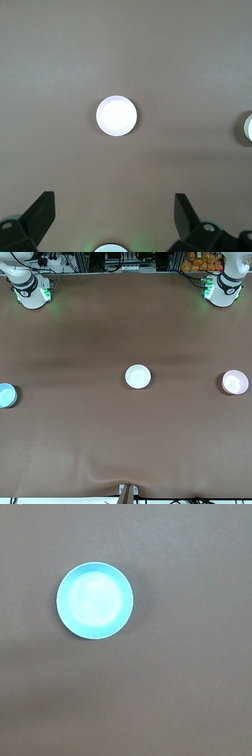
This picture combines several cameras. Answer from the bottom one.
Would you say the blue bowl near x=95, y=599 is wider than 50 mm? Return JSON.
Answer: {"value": true}
